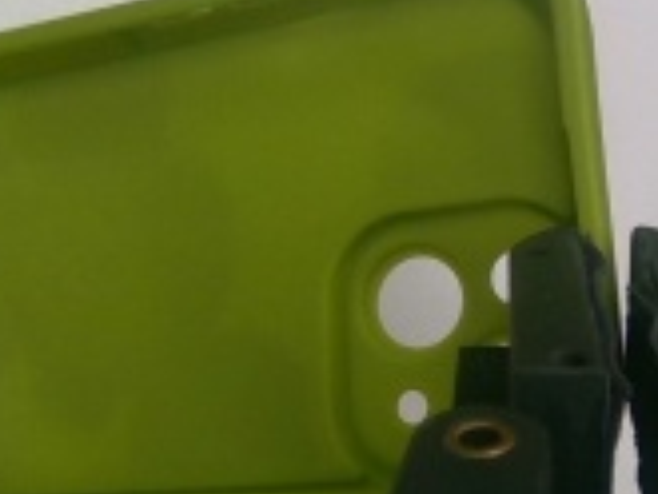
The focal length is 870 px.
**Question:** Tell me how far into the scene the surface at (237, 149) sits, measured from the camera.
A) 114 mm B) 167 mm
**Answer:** A

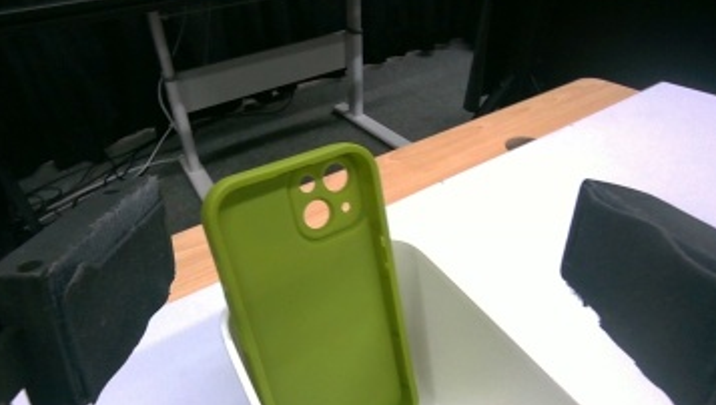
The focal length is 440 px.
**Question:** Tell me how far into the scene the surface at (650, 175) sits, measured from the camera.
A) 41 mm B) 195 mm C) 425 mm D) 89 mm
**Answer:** C

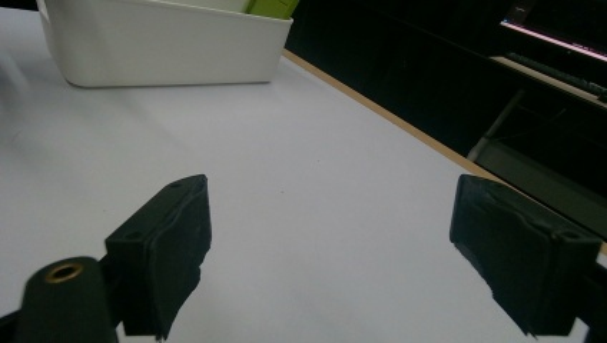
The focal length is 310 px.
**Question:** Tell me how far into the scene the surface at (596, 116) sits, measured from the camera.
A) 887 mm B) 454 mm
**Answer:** A

